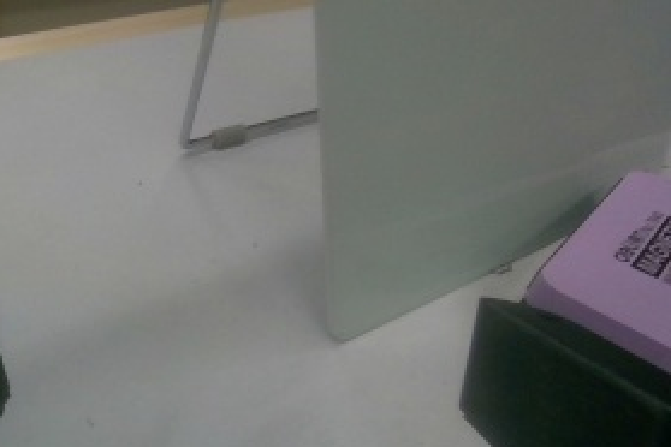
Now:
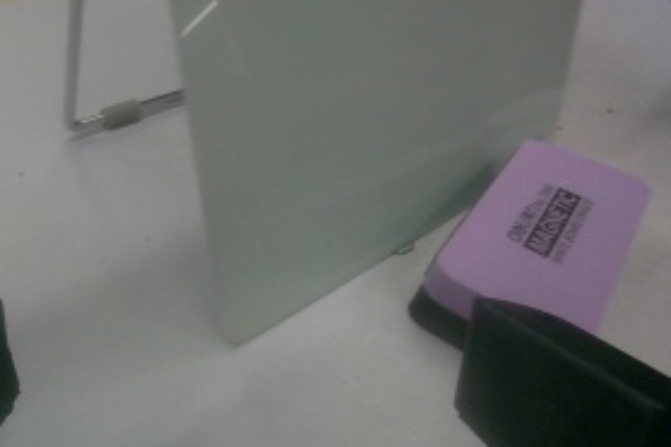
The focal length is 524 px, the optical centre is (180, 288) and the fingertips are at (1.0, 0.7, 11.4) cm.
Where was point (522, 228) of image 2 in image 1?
[630, 250]
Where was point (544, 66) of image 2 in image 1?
[653, 101]
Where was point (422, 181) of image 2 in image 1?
[523, 204]
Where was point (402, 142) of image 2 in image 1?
[507, 165]
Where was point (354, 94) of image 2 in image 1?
[467, 116]
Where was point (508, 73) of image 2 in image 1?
[615, 106]
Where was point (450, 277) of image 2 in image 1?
[556, 290]
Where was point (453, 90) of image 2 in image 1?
[559, 118]
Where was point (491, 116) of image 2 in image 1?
[595, 147]
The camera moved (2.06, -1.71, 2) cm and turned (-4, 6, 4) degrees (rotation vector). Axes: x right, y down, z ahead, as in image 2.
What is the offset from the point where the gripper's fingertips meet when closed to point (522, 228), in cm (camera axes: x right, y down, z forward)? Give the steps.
Match in image 1: (630, 250)
Lens distortion: small
Corrected for the turn = (630, 250) rotated by (4, -6, -4) degrees = (541, 190)
Parallax in y = 190 − 228 = -38 px
Pixels from centre = 190 − 288 = -98 px
Depth = (focal length × move down − pixels from centre × move ahead) ÷ parallax = (524 × (-1.71) − (-98) × 2) ÷ (-38) = (-896.04 − (-196)) ÷ (-38) = -700.04 ÷ (-38) = 18.4 cm
Right of the camera = (x − centre x) × depth ÷ focal length = (522 − 180) × 18.4 ÷ 524 = 12.0 cm
Down from the camera = (y − centre y) × depth ÷ focal length = (228 − 288) × 18.4 ÷ 524 = -2.1 cm
Offset = (right, down, depth) − fingertips = (12.0, -2.1, 18.4) − (1.0, 0.7, 11.4) = (11.0, -2.8, 7.0) cm
Is that point where the fingertips would close? no
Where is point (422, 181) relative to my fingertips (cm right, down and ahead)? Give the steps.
Match in image 1: (523, 204)
Lens distortion: small
Corrected for the turn = (523, 204) rotated by (4, -6, -4) degrees = (446, 151)
Parallax in y = 151 − 181 = -30 px
Pixels from centre = 151 − 288 = -137 px
Depth = (focal length × move down − pixels from centre × move ahead) ÷ parallax = (524 × (-1.71) − (-137) × 2) ÷ (-30) = (-896.04 − (-274)) ÷ (-30) = -622.04 ÷ (-30) = 20.7 cm
Right of the camera = (x − centre x) × depth ÷ focal length = (422 − 180) × 20.7 ÷ 524 = 9.6 cm
Down from the camera = (y − centre y) × depth ÷ focal length = (181 − 288) × 20.7 ÷ 524 = -4.2 cm
Offset = (right, down, depth) − fingertips = (9.6, -4.2, 20.7) − (1.0, 0.7, 11.4) = (8.6, -4.9, 9.3) cm
Is that point where the fingertips would close? no
